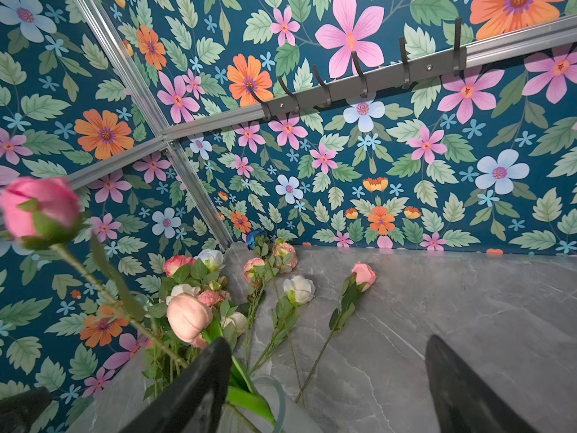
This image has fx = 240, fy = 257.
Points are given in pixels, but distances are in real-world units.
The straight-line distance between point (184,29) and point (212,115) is 6.9 inches.
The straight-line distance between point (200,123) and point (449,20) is 23.5 inches.
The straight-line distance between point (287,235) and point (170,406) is 28.5 inches.
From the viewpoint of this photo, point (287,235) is 31.4 inches away.
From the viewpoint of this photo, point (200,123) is 27.2 inches away.
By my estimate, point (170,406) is 3.0 inches from the camera.
